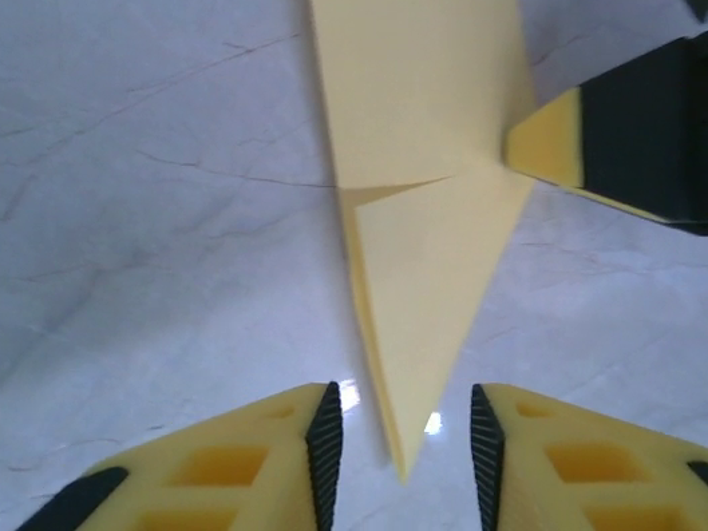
Measured from the fingertips, the paper near column 424, row 68 is 5 in away.
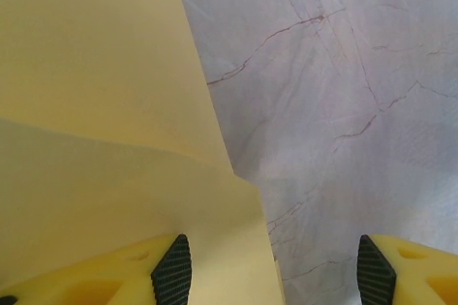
Measured from the fingertips, the paper near column 95, row 150 is 2 in away.
